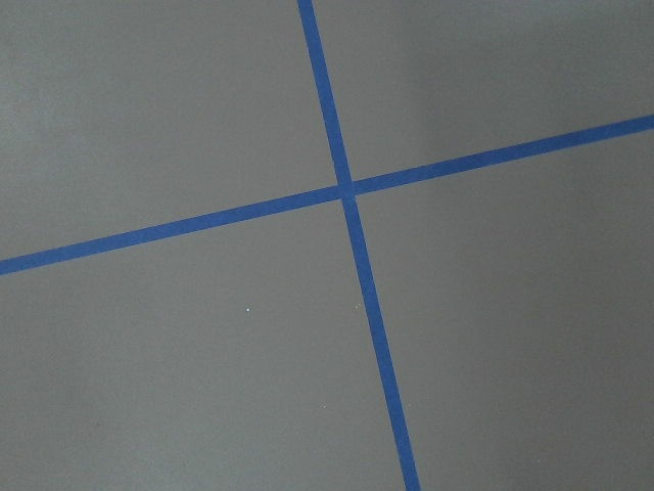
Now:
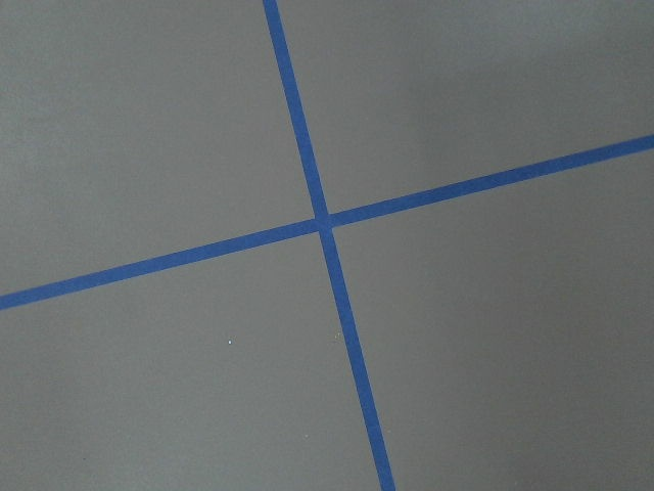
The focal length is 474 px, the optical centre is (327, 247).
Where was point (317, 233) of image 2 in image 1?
[339, 200]
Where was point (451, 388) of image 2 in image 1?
[473, 362]
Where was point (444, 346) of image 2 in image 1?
[467, 319]
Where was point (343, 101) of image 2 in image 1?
[370, 65]
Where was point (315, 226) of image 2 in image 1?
[338, 193]
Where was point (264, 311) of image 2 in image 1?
[283, 279]
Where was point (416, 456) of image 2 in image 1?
[436, 431]
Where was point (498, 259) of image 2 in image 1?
[525, 231]
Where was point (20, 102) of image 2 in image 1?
[37, 59]
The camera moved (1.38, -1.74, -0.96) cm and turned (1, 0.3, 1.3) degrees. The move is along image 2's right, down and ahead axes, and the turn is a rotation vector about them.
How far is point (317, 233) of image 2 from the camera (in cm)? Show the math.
Same point in image 1: (339, 200)
Lens distortion: small
Without the rotation = (339, 200) rotated by (-1, -0.3, -1.3) degrees = (336, 208)
Disparity in y = 208 - 233 = -25 px
Pixels from centre = 208 - 247 = -39 px
Depth = (focal length * move down - pixels from centre * move ahead) / disparity = (474 * (-1.74) - (-39) * (-0.96)) / (-25) = (-824.76 - 37.44) / (-25) = -862.2 / (-25) = 34.5 cm
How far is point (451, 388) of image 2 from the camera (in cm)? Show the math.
Same point in image 1: (473, 362)
Lens distortion: small
Without the rotation = (473, 362) rotated by (-1, -0.3, -1.3) degrees = (474, 367)
Disparity in x = 474 - 451 = 23 px
Pixels from centre = 474 - 327 = 147 px
Depth = (focal length * move right - pixels from centre * move ahead) / disparity = (474 * 1.38 - 147 * (-0.96)) / 23 = (654.12 - (-141.12)) / 23 = 795.24 / 23 = 34.6 cm
